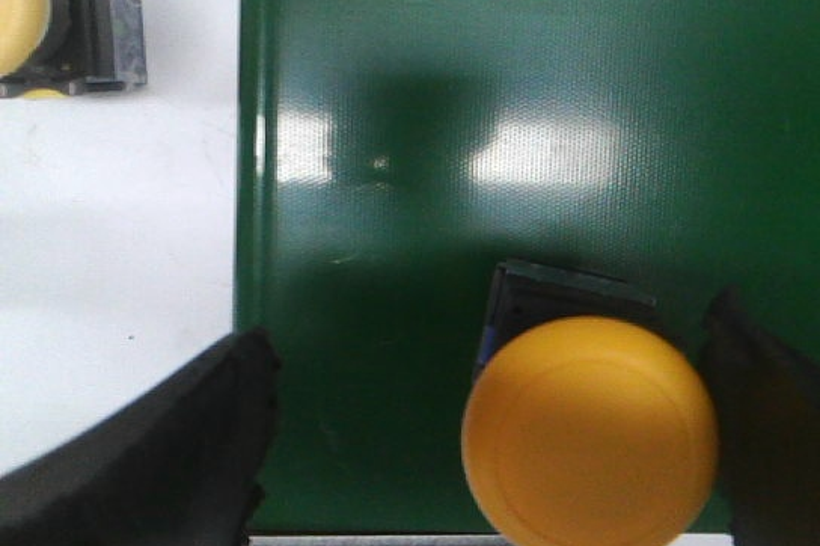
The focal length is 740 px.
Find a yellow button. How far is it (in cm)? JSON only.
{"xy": [591, 424], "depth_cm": 11.1}
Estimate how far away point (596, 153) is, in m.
0.183
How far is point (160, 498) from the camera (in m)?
0.086
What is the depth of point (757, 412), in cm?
10.6
